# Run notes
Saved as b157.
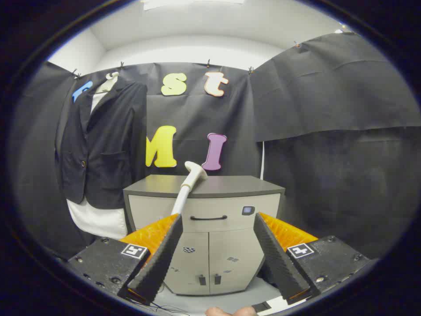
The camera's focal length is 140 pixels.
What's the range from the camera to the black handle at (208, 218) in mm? 415 millimeters
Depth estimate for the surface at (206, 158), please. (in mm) 1060 millimeters
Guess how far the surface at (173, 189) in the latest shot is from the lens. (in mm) 441 millimeters
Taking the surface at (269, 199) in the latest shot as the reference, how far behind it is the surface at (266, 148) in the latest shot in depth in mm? 555 millimeters
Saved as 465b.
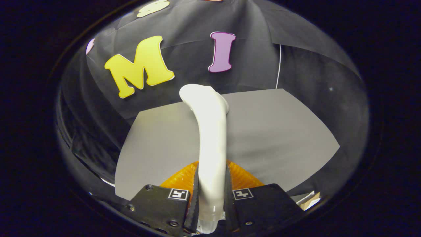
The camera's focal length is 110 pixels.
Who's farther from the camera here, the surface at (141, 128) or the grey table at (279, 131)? The surface at (141, 128)
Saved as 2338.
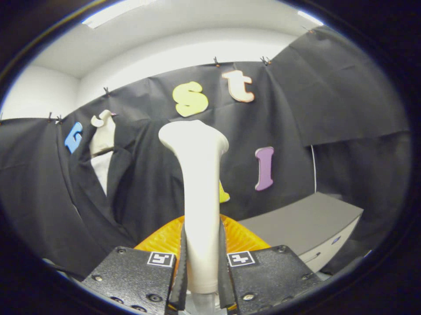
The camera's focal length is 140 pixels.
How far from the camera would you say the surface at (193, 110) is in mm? 780 millimeters
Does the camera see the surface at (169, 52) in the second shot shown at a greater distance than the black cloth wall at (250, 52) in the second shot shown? No
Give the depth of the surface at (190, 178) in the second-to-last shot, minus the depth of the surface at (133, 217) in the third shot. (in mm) -193 millimeters
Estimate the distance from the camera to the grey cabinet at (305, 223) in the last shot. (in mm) 361 millimeters
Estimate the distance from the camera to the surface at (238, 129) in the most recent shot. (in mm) 801 millimeters
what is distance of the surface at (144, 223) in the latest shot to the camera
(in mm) 287 millimeters
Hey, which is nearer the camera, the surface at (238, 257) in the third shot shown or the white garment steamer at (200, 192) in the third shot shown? The surface at (238, 257) in the third shot shown
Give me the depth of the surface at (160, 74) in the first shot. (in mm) 927 millimeters
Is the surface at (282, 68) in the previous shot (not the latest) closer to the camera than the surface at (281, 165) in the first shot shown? Yes
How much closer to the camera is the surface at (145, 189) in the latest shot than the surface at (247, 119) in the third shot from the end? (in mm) 741 millimeters
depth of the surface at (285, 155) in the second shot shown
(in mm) 138 millimeters
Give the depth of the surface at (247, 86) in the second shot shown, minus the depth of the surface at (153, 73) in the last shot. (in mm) -116 millimeters
